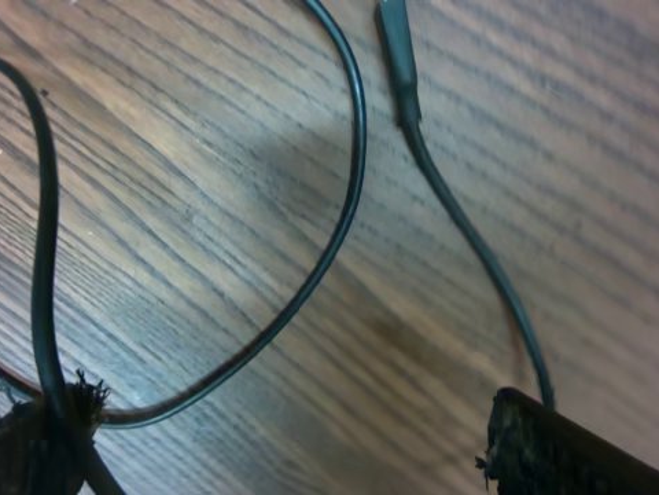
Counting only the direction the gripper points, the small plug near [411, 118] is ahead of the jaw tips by 7.5cm.
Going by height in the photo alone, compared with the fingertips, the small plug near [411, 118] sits higher.
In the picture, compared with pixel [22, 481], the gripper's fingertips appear higher.
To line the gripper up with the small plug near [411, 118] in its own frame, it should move 3.7cm to the right and 4.9cm up.
